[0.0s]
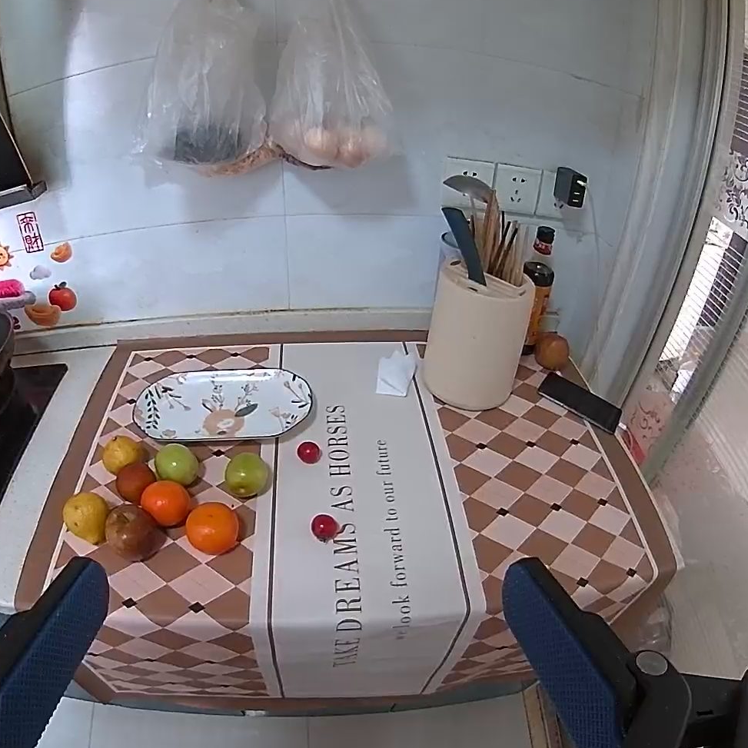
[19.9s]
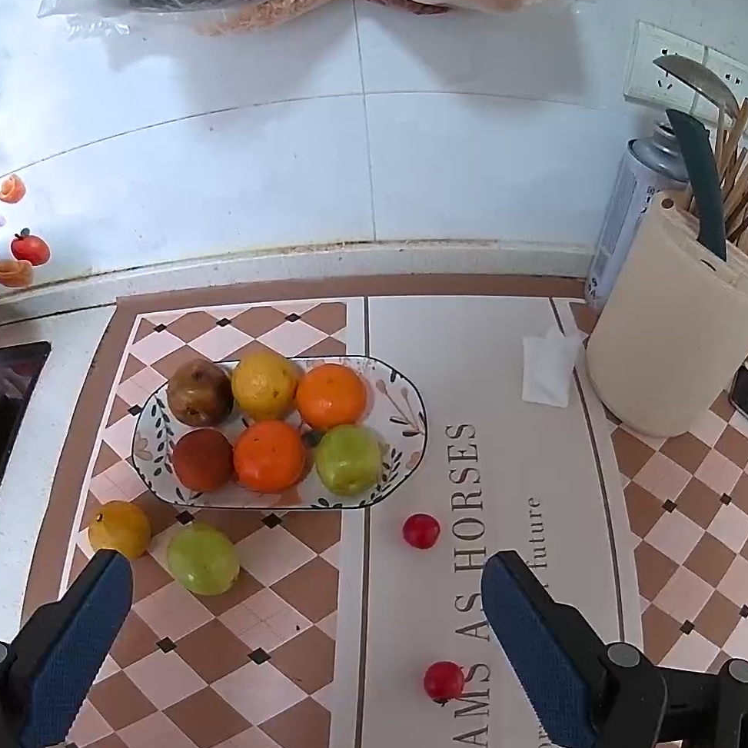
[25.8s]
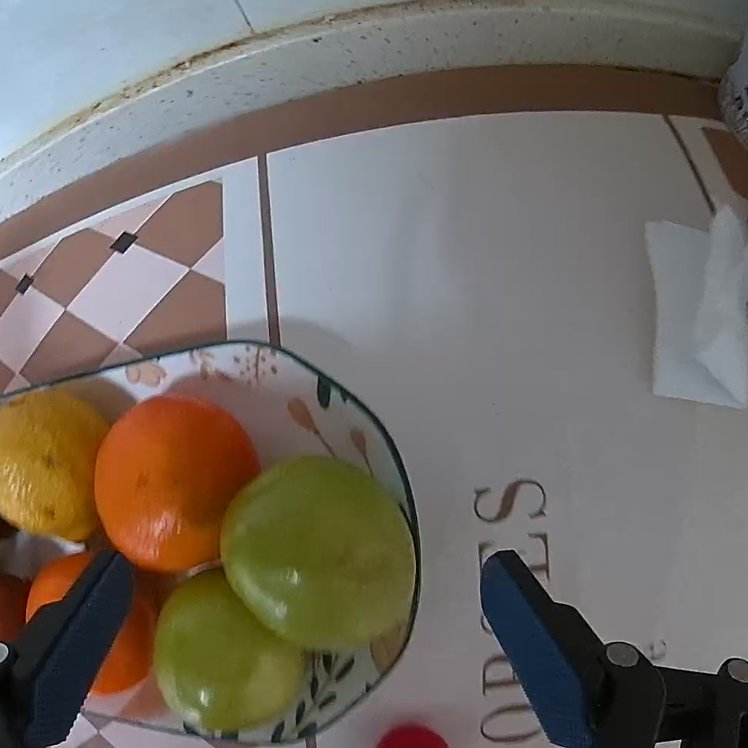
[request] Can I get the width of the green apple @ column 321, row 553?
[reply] 0.051 m
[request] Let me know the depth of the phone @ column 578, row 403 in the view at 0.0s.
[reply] 0.730 m
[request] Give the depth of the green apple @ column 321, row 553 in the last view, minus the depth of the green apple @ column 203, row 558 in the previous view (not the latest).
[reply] -0.240 m
